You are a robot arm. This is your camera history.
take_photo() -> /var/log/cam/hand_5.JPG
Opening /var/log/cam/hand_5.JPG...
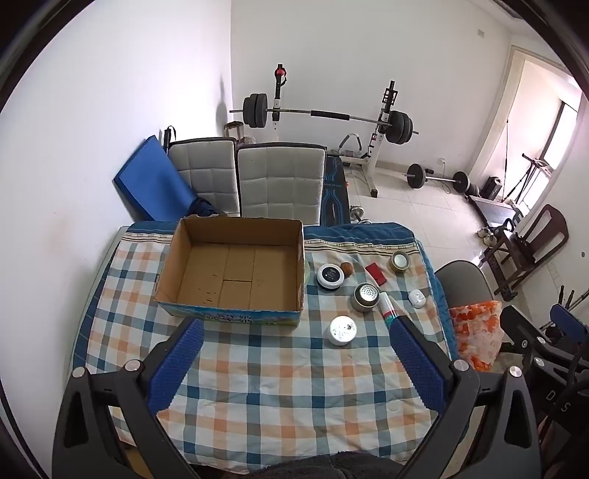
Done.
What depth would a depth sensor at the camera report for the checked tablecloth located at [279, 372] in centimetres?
45
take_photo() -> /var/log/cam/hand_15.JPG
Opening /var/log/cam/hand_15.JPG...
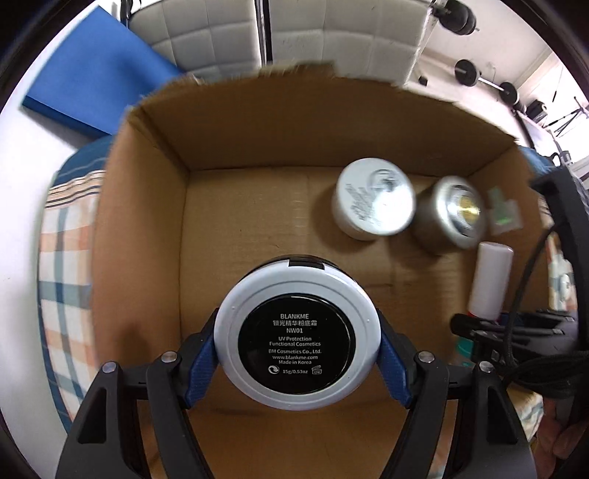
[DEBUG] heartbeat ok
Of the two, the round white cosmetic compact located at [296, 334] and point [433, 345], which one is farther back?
point [433, 345]
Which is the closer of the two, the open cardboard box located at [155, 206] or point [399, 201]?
open cardboard box located at [155, 206]
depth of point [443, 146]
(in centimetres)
14
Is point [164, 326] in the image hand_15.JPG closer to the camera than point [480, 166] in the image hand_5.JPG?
yep
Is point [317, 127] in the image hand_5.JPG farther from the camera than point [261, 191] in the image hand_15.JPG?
yep
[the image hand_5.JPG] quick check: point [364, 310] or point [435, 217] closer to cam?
point [364, 310]
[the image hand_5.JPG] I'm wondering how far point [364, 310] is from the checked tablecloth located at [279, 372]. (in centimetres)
26
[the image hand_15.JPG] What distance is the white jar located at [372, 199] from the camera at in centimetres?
16
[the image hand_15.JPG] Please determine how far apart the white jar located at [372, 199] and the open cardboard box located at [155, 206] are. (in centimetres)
16
